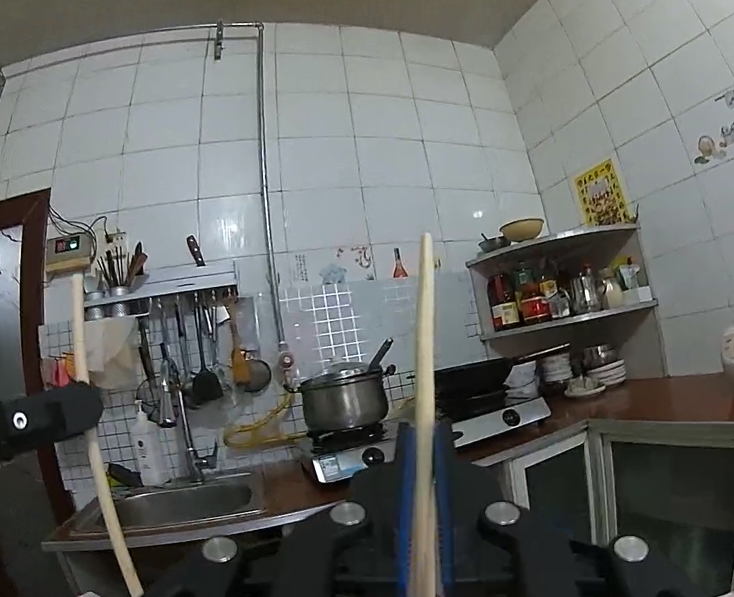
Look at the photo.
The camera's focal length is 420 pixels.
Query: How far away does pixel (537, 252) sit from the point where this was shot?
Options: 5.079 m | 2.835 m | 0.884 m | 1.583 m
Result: 1.583 m
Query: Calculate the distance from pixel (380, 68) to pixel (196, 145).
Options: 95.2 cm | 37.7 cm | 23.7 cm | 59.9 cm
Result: 95.2 cm
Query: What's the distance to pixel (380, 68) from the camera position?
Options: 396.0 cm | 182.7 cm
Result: 182.7 cm
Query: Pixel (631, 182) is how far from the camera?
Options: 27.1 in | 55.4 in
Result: 55.4 in
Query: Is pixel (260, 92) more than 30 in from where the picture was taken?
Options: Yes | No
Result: Yes
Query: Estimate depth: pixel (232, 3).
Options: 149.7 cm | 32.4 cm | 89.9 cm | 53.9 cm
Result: 149.7 cm
